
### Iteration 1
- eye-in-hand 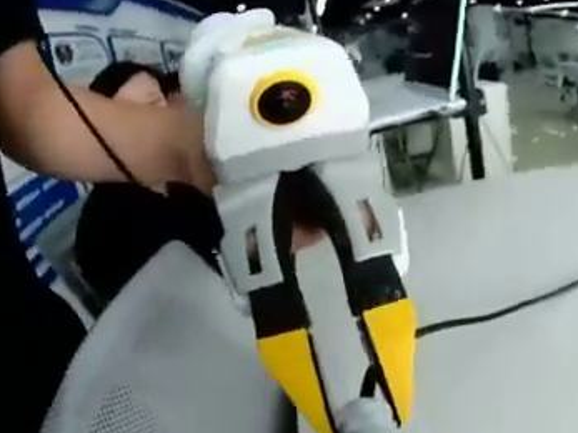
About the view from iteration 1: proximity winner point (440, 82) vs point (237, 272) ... Point (237, 272).

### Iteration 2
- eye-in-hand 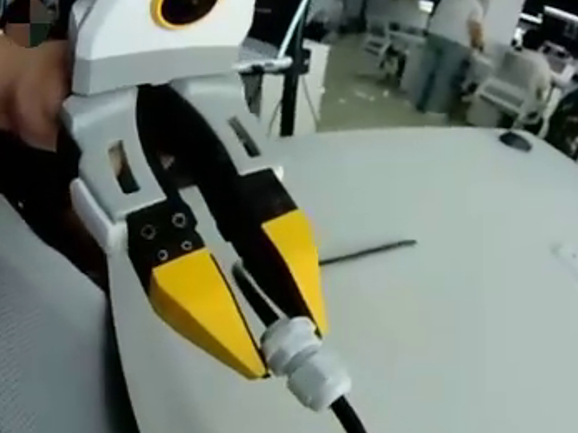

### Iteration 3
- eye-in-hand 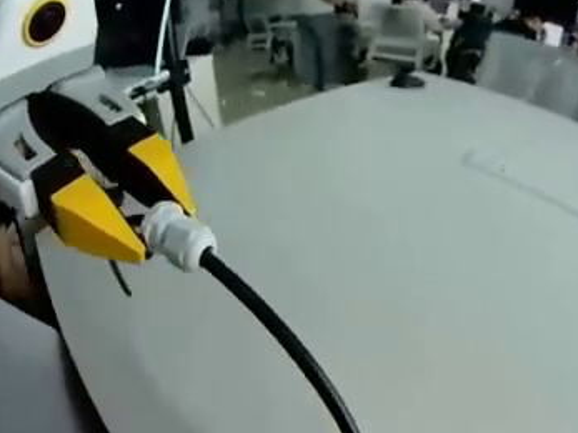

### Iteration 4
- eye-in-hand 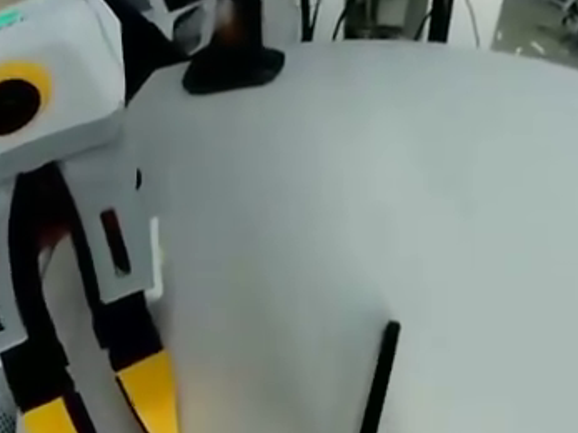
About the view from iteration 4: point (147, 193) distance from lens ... 0.233 meters.
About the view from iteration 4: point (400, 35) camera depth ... 2.050 meters.
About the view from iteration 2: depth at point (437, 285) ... 0.355 meters.
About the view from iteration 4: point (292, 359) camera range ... 0.143 meters.
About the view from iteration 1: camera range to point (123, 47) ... 2.367 meters.
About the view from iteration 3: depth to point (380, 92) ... 0.866 meters.
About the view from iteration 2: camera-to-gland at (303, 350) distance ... 0.109 meters.
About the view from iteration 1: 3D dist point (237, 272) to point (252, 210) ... 0.030 meters.
